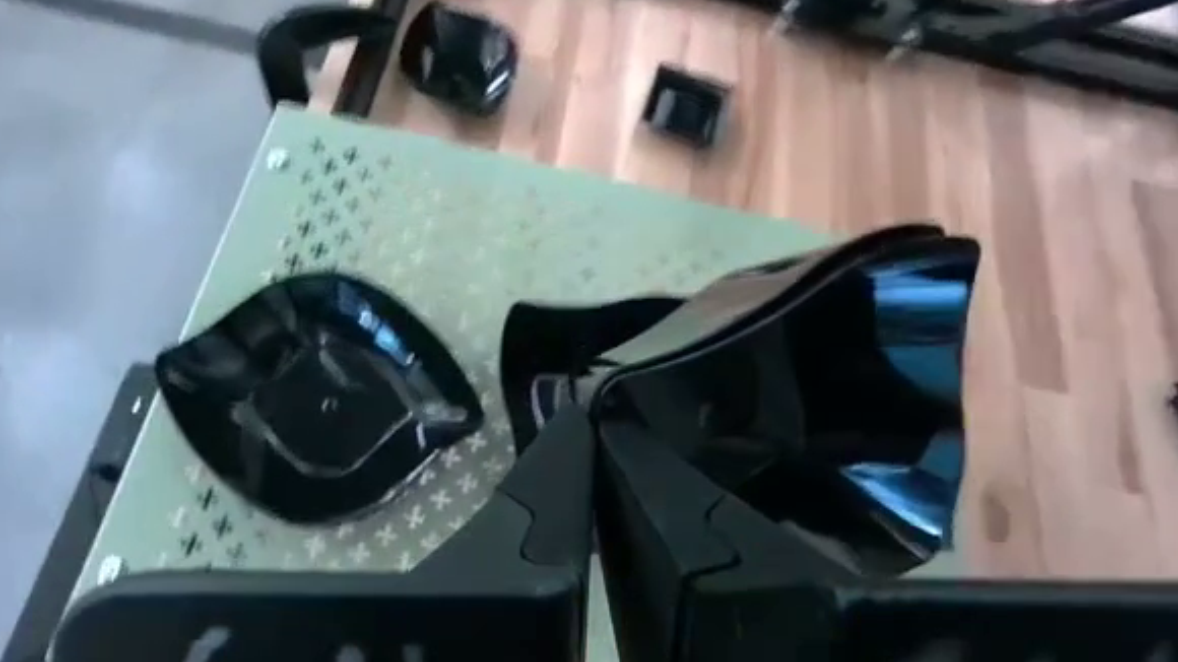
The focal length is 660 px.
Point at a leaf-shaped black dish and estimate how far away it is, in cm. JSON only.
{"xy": [317, 401], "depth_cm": 22.9}
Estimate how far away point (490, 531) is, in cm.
6.4
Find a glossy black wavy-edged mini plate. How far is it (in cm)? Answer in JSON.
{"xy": [841, 415], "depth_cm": 13.2}
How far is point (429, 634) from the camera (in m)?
0.04
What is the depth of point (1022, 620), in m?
0.04
